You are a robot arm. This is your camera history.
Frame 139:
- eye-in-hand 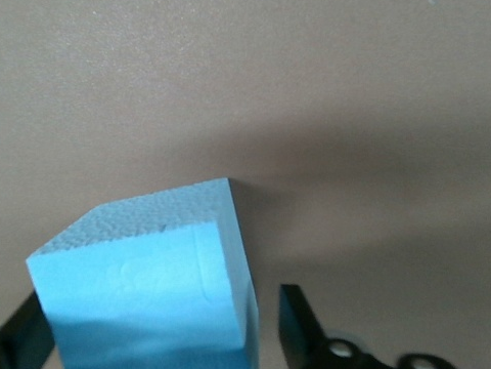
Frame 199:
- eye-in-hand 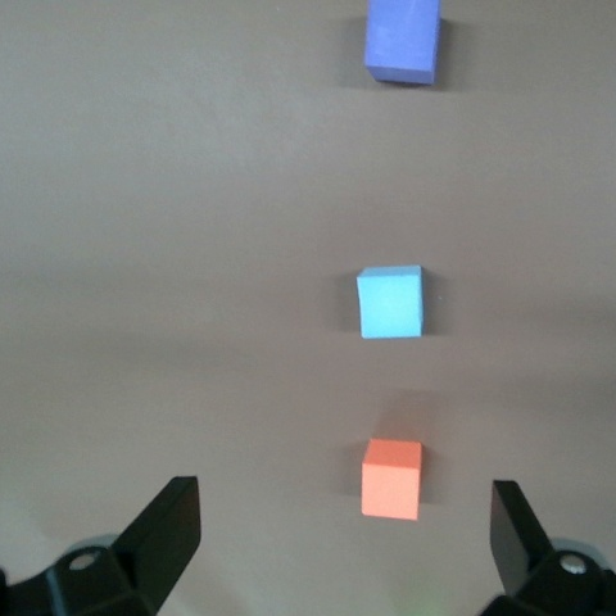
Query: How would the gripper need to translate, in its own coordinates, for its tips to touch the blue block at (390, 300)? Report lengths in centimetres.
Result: 2.1 cm to the right, then 3.1 cm up, then 32.7 cm forward.
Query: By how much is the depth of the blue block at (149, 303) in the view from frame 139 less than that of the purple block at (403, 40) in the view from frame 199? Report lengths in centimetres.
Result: 31.6 cm.
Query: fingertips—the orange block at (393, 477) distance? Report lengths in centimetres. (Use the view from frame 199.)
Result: ~39.1 cm.
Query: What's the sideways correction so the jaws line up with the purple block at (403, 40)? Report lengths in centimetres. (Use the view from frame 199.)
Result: 3.1 cm to the right.
